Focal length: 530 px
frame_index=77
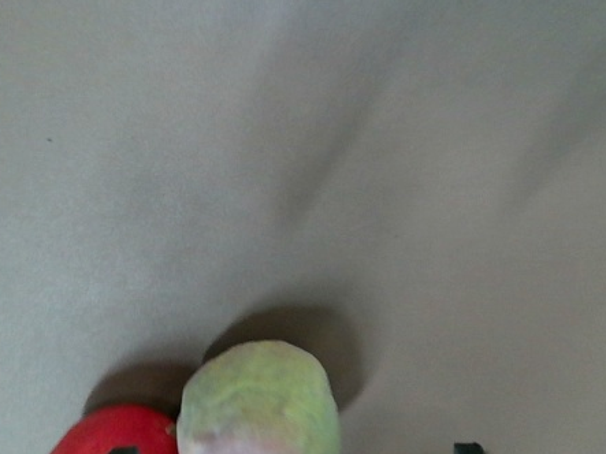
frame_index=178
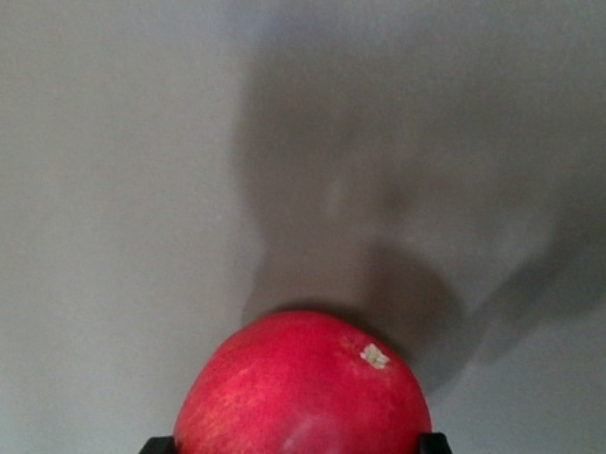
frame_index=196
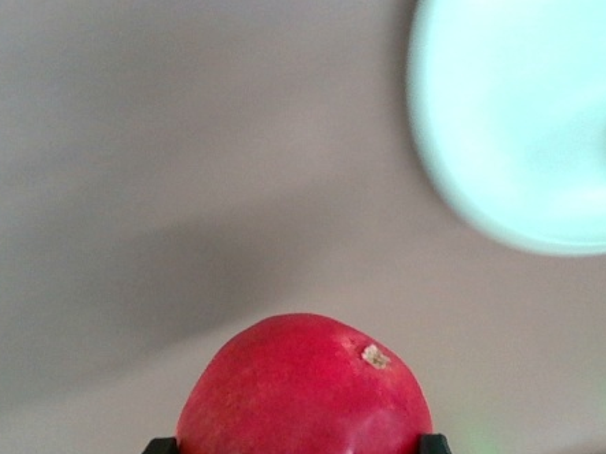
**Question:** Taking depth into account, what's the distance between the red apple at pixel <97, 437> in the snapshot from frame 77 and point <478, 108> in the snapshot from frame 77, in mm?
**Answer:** They're about 213 mm apart.

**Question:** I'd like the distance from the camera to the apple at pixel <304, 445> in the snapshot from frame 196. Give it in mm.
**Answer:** The camera is 126 mm from the apple at pixel <304, 445> in the snapshot from frame 196.

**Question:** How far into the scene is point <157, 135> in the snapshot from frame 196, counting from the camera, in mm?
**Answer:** 265 mm.

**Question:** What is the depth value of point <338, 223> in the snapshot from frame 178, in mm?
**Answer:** Estimated at 157 mm.

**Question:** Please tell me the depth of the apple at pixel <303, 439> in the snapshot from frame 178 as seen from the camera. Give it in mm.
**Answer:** The camera is 130 mm from the apple at pixel <303, 439> in the snapshot from frame 178.

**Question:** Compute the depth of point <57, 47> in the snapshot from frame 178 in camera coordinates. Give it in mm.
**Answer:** About 157 mm.

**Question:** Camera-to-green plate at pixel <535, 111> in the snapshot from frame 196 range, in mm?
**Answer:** Maybe 264 mm.

